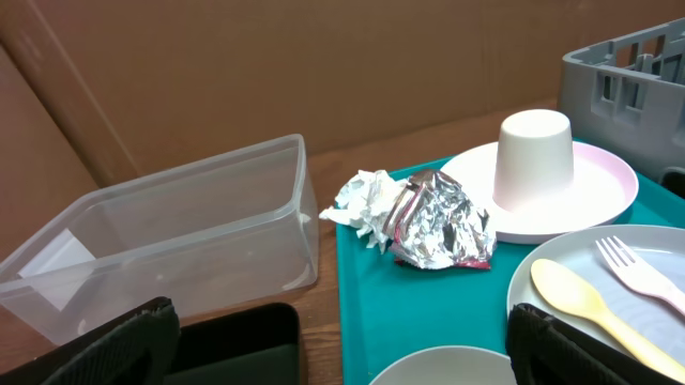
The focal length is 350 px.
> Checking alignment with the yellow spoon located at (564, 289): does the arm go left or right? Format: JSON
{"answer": "right"}
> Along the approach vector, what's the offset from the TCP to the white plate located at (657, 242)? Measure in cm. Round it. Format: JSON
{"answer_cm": 15}
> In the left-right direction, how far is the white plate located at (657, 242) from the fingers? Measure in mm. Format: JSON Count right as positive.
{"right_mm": 237}
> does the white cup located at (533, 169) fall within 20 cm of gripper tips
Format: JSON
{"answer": false}
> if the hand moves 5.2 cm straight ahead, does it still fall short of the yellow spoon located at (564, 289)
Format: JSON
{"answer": true}
